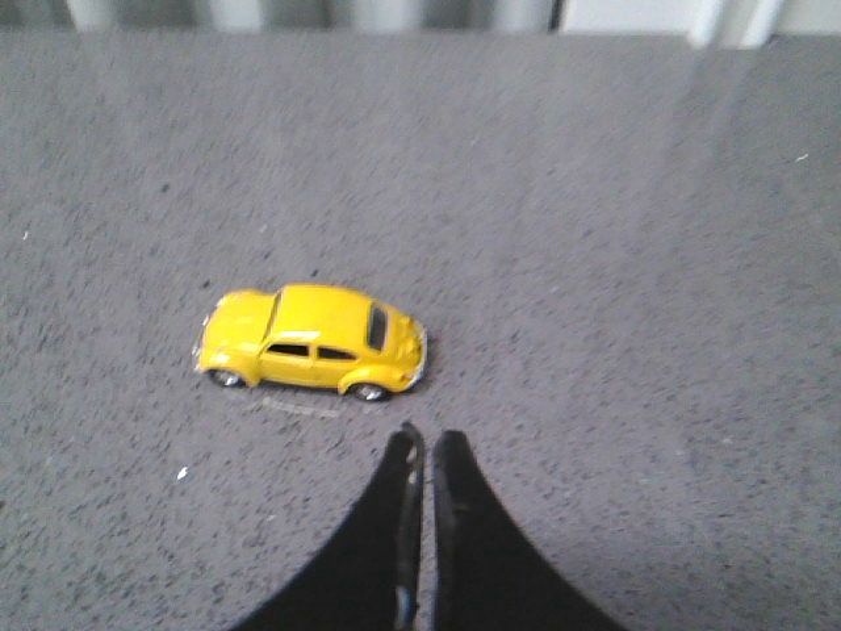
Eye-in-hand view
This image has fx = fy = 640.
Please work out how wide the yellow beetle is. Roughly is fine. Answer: ~2 inches
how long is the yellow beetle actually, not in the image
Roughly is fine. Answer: ~4 inches
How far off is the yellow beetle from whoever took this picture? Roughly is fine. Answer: ~12 inches
